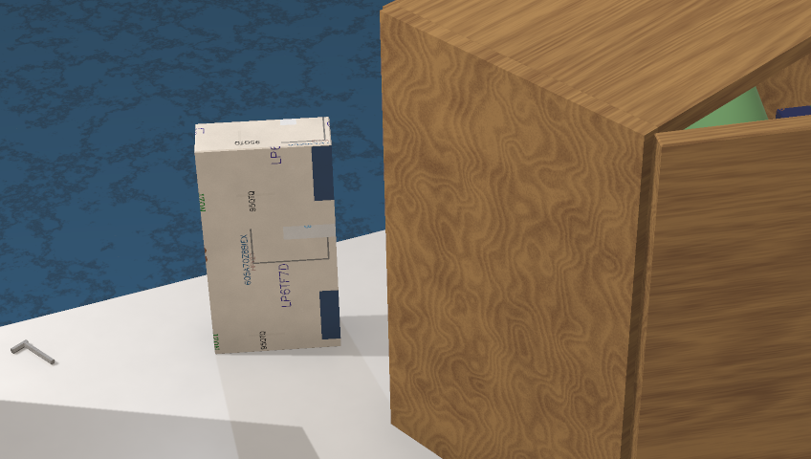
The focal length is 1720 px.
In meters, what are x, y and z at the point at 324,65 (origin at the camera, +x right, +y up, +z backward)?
(-0.157, 0.319, -3.338)

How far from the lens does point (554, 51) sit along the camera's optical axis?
0.992 m

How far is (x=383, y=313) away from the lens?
1.331m

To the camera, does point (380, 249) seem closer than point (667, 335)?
No

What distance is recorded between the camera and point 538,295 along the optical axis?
1.038 metres

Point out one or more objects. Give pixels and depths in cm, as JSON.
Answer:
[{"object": "box", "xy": [269, 233], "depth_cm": 123.3}]

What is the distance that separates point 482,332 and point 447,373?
0.062 m

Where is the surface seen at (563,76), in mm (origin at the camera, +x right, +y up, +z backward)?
(89, 86, -968)

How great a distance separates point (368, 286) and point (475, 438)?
240 mm

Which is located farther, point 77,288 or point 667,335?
point 77,288

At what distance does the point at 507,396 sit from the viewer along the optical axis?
110.6cm

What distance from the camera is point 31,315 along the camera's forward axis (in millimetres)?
2701

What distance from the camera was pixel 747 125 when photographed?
92.2 cm

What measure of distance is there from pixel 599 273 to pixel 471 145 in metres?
0.110

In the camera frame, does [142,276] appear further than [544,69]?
Yes

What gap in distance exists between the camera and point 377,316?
1.328 meters

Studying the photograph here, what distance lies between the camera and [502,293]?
106.4 centimetres

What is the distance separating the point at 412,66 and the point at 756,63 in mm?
204
